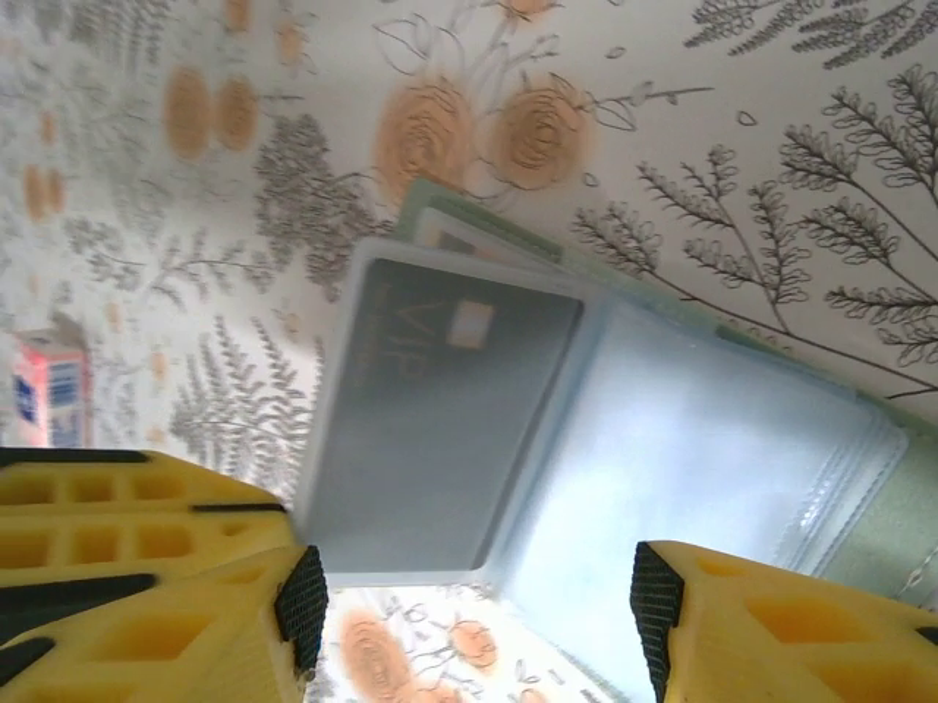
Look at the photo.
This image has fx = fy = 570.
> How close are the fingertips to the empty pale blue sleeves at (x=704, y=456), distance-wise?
Roughly 6.9cm.
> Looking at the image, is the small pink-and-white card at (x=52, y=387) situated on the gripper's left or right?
Left.
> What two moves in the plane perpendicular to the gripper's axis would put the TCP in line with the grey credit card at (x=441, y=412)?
0.8cm left, then 0.1cm up.
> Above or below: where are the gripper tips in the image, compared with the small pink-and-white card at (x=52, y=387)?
Below.
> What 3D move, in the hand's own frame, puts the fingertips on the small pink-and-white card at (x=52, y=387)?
26.2cm left, then 9.8cm down, then 24.3cm forward.
